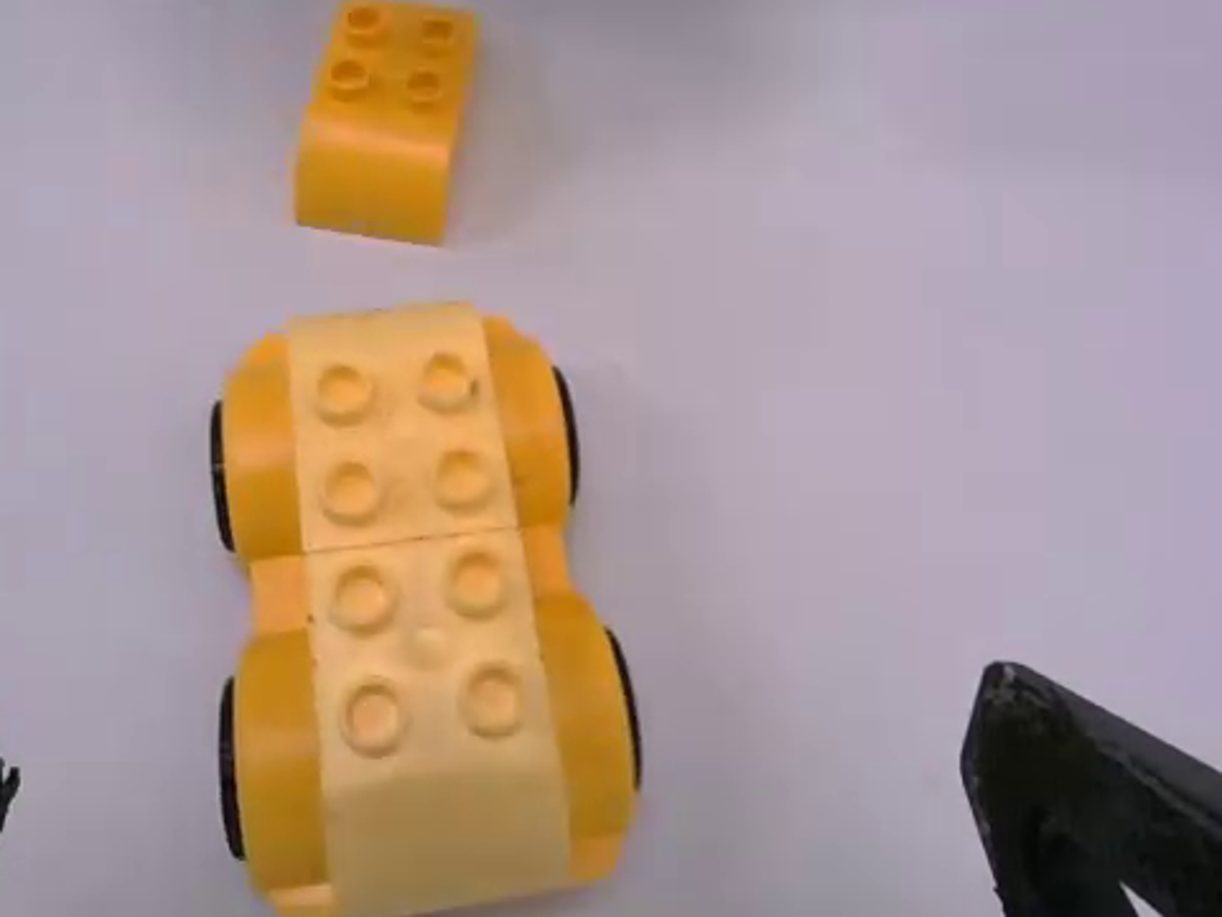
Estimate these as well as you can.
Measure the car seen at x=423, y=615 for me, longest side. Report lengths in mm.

90

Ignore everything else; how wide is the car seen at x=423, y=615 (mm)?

52

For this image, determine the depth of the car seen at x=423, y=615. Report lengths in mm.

141

